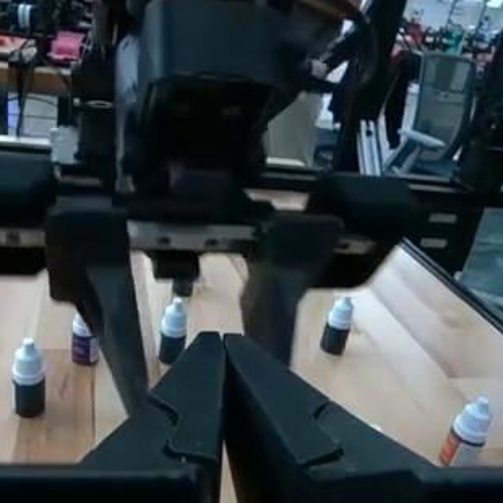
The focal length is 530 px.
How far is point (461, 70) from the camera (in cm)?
266.6
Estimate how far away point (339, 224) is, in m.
0.21
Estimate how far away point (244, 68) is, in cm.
17.7
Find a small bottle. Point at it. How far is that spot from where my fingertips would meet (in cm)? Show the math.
Where the fingertips would meet: at (229, 362), depth ≈ 11.0 cm
Small bottle: at (26, 370), depth ≈ 30.1 cm
Ahead = object depth - fingertip depth = 30.1 - 11.0 = 19.1 cm
Right of the fingertips ≈ -9.9 cm
Down from the fingertips ≈ 3.9 cm
Straight-line distance = √(ahead² + right² + down²) = √(19.1² + (-9.9)² + 3.9²) = 21.9 cm
